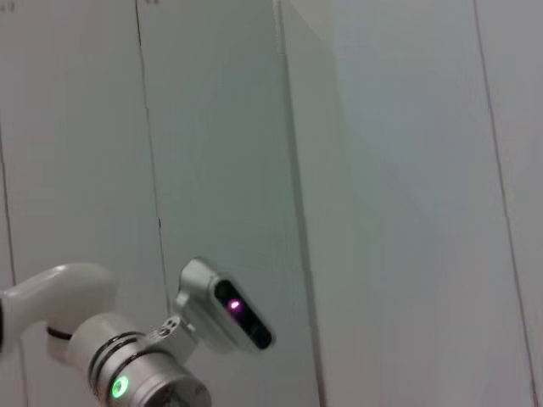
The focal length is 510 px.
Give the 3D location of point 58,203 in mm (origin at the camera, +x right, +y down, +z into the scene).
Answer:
(-559, -3, 1325)

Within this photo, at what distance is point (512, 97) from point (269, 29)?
3.230 feet

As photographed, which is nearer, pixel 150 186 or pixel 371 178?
pixel 371 178

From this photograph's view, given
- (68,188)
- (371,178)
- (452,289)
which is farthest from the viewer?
(68,188)

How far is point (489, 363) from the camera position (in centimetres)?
56.7

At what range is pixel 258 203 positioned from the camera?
1.352 metres

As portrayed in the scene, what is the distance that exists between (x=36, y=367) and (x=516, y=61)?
129.6 centimetres

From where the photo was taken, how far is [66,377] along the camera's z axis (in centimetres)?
131.4

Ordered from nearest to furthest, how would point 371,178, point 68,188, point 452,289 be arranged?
point 452,289 → point 371,178 → point 68,188

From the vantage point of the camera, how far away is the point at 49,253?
1.320 meters

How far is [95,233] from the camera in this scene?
4.354 ft

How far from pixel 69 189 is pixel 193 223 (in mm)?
326

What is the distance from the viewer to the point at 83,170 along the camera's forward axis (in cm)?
133.2

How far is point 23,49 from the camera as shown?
1.330 metres

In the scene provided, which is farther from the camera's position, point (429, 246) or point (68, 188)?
point (68, 188)

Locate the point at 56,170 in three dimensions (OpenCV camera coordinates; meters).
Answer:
(-0.566, -0.088, 1.328)

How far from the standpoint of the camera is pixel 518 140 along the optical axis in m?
0.480

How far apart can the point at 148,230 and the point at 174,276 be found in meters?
0.139

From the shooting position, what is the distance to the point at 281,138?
136.0 centimetres

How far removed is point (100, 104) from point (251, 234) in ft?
1.693

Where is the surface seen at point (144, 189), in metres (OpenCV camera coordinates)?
(-0.345, -0.041, 1.339)

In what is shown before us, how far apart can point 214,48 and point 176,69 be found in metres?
0.112

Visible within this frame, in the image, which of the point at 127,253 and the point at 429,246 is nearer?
the point at 429,246
